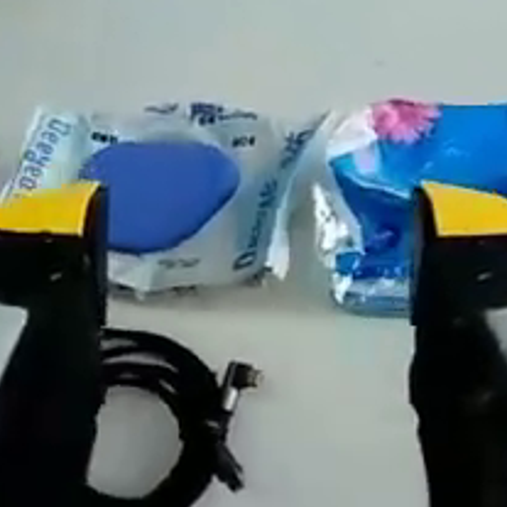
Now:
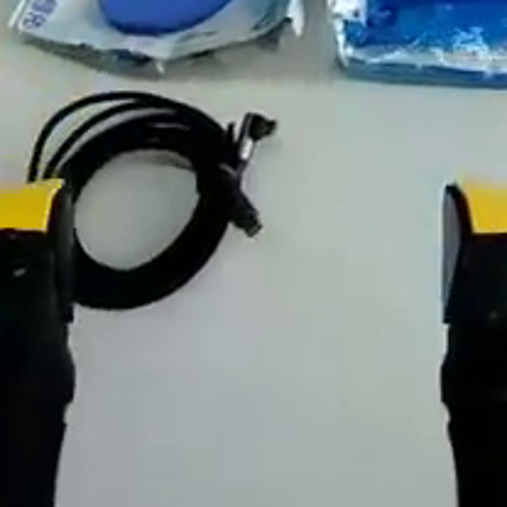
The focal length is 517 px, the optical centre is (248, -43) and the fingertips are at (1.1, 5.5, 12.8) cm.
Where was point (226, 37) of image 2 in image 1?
[207, 273]
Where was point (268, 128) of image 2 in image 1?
[253, 377]
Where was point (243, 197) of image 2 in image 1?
[227, 451]
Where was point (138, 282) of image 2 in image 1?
out of view
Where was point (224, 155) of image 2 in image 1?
[207, 406]
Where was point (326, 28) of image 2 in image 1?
[317, 261]
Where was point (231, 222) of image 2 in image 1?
[214, 475]
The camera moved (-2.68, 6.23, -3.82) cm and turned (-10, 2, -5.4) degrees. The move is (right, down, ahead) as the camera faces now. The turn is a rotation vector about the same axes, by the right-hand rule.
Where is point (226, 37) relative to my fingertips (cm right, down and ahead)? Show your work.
Match in image 1: (207, 273)
Lens distortion: too large to triangulate
Depth ≈ 26.0 cm
Right of the camera = (x − centre x) × depth ÷ focal length = (226 − 248) × 26.0 ÷ 517 = -1.1 cm
Down from the camera = (y − centre y) × depth ÷ focal length = (37 − (-43)) × 26.0 ÷ 517 = 4.0 cm
From the fingertips = (right, down, depth) − fingertips = (-1.1, 4.0, 26.0) − (1.1, 5.5, 12.8) = (-2.2, -1.5, 13.2) cm
If I closed now, would that point be between the fingertips? no
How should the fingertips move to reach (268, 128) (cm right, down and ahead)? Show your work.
Match in image 1: (253, 377)
Lens distortion: too large to triangulate
Depth ≈ 21.9 cm
Right of the camera ≈ 0.9 cm
Down from the camera ≈ 7.6 cm
From the fingertips = (right, down, depth) − fingertips = (0.9, 7.6, 21.9) − (1.1, 5.5, 12.8) = (-0.2, 2.1, 9.1) cm
If I closed now, would that point be between the fingertips? no
